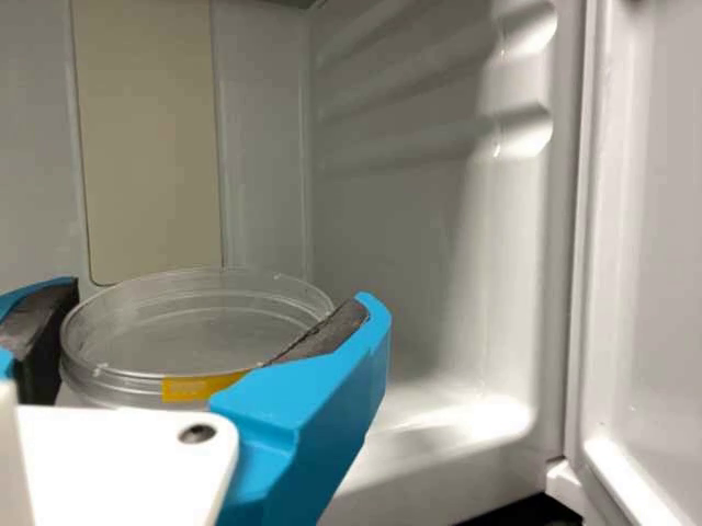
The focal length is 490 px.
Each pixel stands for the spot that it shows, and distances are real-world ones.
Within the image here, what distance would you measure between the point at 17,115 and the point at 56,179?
4.8 cm

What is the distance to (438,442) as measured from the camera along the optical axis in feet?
0.683

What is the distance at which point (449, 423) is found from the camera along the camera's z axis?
0.727 feet

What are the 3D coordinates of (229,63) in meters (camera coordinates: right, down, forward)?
(-0.095, -0.157, 0.391)

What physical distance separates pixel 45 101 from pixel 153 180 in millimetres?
85

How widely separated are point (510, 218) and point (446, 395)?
0.314ft

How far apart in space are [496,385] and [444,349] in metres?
0.043

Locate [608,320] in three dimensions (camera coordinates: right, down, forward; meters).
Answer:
(0.104, 0.024, 0.201)

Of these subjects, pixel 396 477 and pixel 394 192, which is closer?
pixel 396 477

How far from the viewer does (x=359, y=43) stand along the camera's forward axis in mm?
346

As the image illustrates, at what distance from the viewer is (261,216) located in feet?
1.386

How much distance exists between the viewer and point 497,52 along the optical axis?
22.9 centimetres

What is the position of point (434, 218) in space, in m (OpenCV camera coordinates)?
(0.048, -0.025, 0.282)

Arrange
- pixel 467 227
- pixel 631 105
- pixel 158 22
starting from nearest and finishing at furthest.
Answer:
pixel 631 105 → pixel 467 227 → pixel 158 22

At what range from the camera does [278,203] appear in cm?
42.7

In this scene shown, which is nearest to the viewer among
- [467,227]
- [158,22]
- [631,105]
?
[631,105]

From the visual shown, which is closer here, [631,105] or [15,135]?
[631,105]

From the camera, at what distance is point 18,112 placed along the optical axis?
33.8cm

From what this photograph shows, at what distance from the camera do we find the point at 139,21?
1.174 ft

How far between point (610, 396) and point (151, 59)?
36.4 cm

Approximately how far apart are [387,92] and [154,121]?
18.1 centimetres

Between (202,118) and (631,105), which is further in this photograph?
(202,118)

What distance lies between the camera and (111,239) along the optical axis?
370 mm
